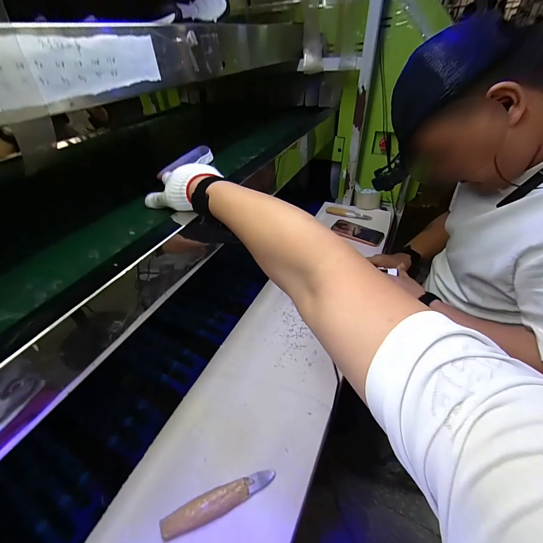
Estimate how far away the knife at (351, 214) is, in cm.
97.6
